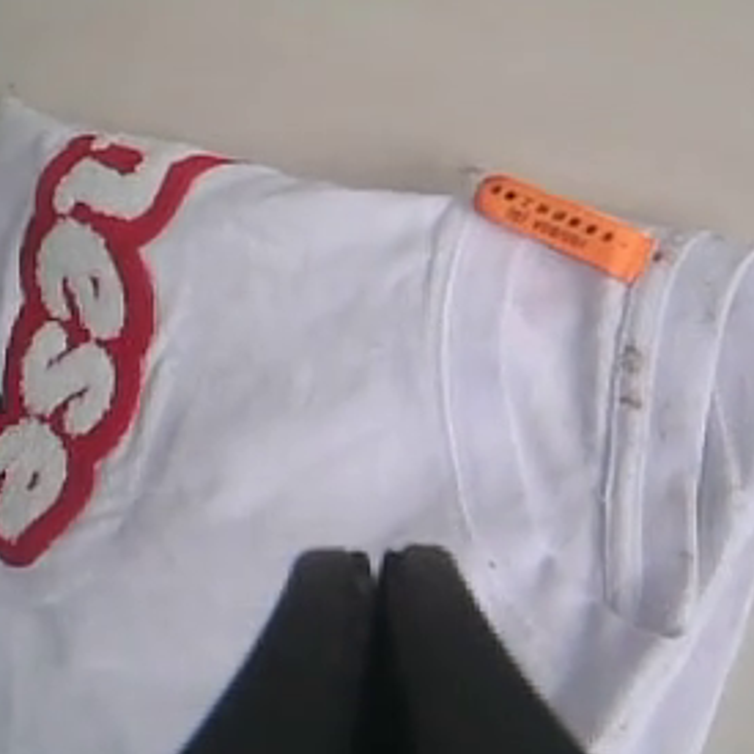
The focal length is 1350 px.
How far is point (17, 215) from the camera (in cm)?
52.3
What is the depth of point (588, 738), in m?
0.360
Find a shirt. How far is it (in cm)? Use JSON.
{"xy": [313, 409], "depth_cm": 43.3}
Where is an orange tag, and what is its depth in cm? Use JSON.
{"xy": [563, 228], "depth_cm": 40.3}
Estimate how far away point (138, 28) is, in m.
0.532
